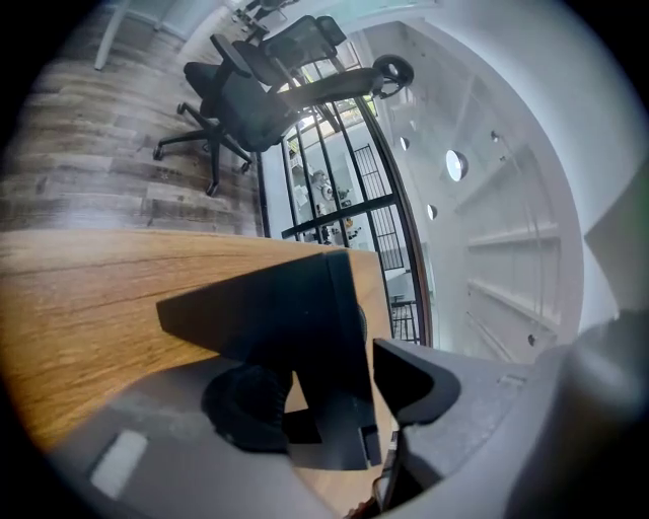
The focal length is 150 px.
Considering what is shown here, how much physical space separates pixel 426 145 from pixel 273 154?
16.903 feet

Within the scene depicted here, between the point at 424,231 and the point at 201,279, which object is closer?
the point at 201,279

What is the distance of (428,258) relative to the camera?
476.6 cm

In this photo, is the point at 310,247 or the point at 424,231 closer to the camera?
the point at 310,247

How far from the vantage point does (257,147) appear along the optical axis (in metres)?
0.610

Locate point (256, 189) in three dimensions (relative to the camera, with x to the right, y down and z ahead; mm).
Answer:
(-572, -582, 1087)

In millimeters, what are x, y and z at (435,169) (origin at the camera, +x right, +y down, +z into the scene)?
(3532, -3038, 3977)

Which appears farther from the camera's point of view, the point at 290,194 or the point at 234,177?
the point at 290,194

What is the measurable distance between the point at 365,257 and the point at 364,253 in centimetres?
1.4

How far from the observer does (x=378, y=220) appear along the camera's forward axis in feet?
16.949

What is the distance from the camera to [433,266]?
4786mm

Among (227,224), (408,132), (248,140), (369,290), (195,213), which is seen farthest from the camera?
(408,132)

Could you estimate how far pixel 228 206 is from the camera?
852mm

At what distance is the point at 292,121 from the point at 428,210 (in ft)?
17.589

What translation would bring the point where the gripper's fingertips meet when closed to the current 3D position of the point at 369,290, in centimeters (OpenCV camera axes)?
(12.2, 3.6, 35.4)

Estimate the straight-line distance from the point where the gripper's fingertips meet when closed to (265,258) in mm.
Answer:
94

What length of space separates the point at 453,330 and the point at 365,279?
5.997 metres

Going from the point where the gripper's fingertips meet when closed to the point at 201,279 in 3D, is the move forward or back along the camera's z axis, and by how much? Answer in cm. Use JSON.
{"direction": "back", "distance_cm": 2.4}

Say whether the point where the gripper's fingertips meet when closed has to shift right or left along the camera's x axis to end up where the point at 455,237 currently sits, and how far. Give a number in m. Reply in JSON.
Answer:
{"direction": "right", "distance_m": 4.277}

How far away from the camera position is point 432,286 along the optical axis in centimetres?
490.7

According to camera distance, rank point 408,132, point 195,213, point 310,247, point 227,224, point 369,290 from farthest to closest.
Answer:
1. point 408,132
2. point 227,224
3. point 195,213
4. point 369,290
5. point 310,247

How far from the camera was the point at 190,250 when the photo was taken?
0.081 m

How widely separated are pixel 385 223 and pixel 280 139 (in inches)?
197.69

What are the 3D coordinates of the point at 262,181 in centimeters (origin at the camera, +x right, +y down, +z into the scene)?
(-53.1, -64.7, 109.9)

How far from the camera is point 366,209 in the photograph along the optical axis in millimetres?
864

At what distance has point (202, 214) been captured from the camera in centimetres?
68.5

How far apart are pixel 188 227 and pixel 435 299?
6.407m
